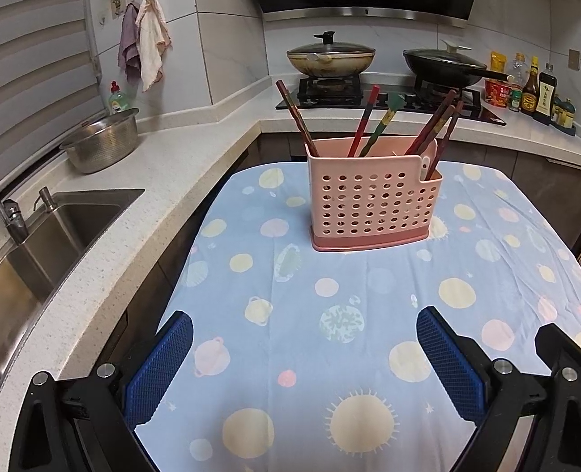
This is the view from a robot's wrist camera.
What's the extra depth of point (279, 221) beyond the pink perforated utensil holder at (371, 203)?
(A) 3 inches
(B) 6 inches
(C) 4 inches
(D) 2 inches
(C) 4 inches
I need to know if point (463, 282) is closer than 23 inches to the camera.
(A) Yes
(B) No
(A) Yes
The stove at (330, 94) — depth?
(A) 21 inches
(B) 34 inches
(B) 34 inches
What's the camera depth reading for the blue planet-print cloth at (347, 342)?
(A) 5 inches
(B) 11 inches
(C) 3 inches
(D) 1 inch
(B) 11 inches
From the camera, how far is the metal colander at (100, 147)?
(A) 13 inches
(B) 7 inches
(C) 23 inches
(C) 23 inches
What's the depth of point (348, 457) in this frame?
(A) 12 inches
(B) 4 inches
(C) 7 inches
(C) 7 inches
